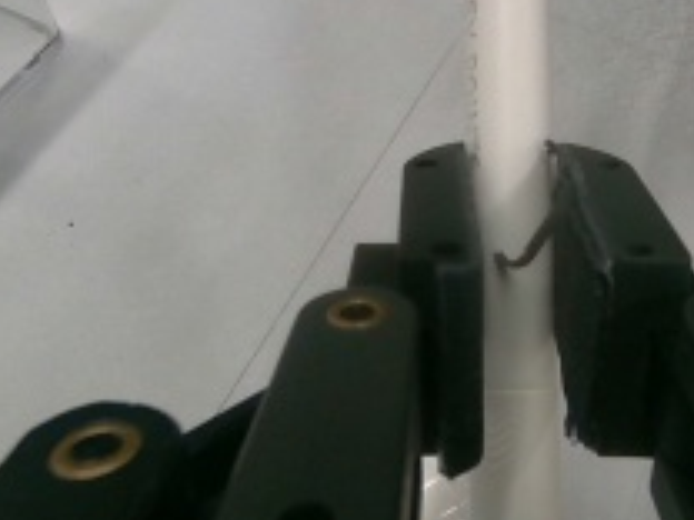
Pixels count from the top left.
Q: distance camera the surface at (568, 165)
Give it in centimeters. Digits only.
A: 9.3
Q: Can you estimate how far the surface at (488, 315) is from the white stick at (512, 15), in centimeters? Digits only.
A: 4.0
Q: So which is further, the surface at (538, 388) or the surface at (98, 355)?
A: surface at (98, 355)
